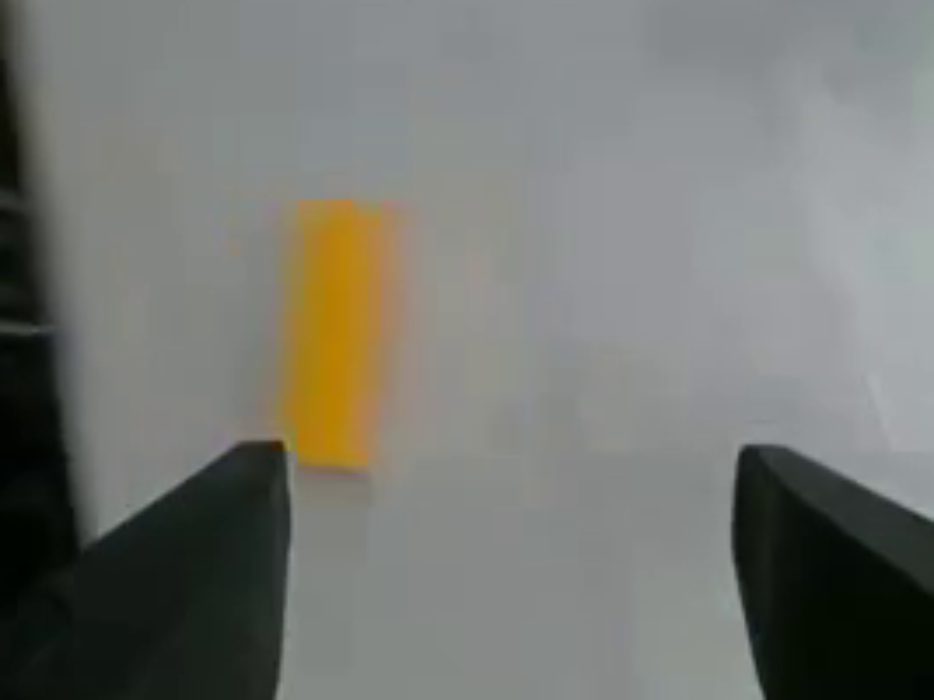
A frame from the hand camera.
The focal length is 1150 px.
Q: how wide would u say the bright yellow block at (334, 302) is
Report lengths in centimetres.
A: 2.9 centimetres.
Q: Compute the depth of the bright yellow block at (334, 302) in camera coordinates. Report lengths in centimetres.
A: 34.2 centimetres.
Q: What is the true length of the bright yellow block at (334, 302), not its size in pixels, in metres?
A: 0.078 metres.
